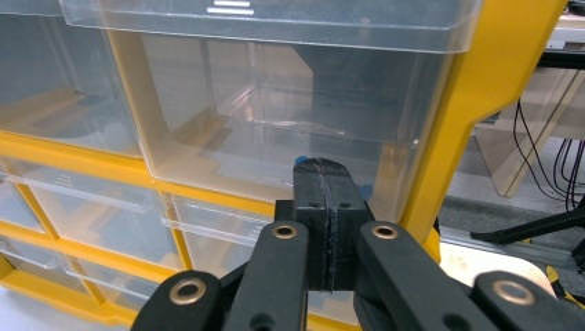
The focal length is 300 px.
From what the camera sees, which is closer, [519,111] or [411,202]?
[411,202]

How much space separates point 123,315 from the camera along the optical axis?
279mm

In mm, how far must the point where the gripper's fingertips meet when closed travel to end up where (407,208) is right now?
34

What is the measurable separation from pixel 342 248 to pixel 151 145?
103mm

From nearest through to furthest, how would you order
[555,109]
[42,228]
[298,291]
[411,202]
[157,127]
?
[298,291] → [411,202] → [157,127] → [42,228] → [555,109]

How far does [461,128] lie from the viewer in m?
0.085

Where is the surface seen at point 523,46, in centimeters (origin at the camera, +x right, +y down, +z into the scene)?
(5.4, -2.8, 6.9)

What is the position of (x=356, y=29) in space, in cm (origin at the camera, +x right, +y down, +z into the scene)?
(1.7, -3.6, 7.8)

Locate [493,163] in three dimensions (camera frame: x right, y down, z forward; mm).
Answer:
(998, -15, 1466)

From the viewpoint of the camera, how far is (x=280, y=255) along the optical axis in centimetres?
6.4

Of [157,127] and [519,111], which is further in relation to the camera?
[519,111]

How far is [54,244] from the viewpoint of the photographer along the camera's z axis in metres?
0.232

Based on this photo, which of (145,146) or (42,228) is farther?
(42,228)

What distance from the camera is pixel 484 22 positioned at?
0.069 meters

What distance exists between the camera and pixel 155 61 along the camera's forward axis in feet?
0.348

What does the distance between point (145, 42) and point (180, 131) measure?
0.036 metres

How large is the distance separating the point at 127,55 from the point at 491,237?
51.52 inches

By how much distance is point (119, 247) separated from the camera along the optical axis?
0.214 m

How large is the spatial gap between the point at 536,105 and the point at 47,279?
4.704 feet

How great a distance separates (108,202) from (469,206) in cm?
143.9

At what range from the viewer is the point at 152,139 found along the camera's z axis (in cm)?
13.8

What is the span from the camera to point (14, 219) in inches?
9.45

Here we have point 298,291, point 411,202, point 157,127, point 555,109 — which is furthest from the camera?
point 555,109

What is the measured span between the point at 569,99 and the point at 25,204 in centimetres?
143.2

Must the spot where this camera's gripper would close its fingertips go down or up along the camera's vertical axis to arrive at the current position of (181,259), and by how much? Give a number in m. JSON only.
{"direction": "down", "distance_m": 0.052}

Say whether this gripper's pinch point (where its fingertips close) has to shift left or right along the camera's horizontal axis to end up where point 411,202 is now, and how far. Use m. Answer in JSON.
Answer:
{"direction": "right", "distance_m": 0.035}

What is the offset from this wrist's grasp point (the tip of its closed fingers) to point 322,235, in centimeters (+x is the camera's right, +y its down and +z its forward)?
(0.0, 1.1, -3.0)
